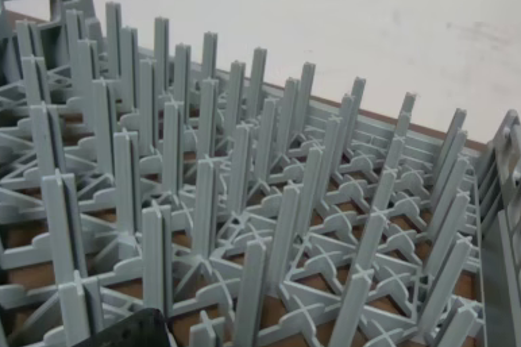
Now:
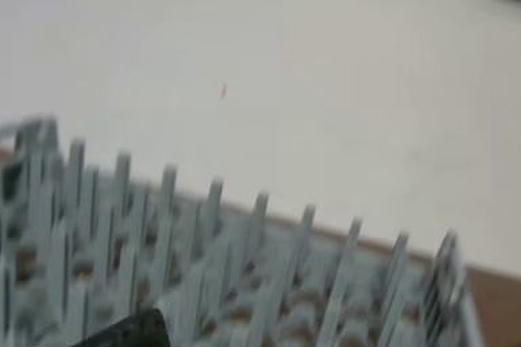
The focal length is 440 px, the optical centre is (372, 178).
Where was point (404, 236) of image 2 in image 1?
[461, 113]
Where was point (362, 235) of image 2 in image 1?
[413, 116]
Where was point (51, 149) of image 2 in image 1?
[87, 11]
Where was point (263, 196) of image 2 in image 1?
[310, 66]
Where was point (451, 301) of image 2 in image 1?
[513, 177]
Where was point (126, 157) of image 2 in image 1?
[164, 22]
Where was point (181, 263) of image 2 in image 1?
[227, 134]
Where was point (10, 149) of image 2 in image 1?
[44, 10]
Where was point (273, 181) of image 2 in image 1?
[318, 57]
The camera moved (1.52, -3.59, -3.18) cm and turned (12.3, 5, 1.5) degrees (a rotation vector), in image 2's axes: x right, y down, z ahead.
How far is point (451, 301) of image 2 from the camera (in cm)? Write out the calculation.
Same point in image 1: (513, 177)
Lens distortion: small
With the camera's turn undone = (513, 177) rotated by (-12.3, -5, -1.5) degrees = (475, 269)
Shift in y = 269 − 301 = -32 px
Pixels from centre = 269 − 178 = 91 px
Depth = (focal length × move down − pixels from centre × move ahead) / shift = (440 × (-3.59) − 91 × (-3.18)) / (-32) = (-1579.6 − (-289.38)) / (-32) = -1290.22 / (-32) = 40.3 cm
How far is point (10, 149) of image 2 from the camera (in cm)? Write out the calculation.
Same point in image 1: (44, 10)
Lens distortion: too large to triangulate
Depth by eye ≈ 47.1 cm
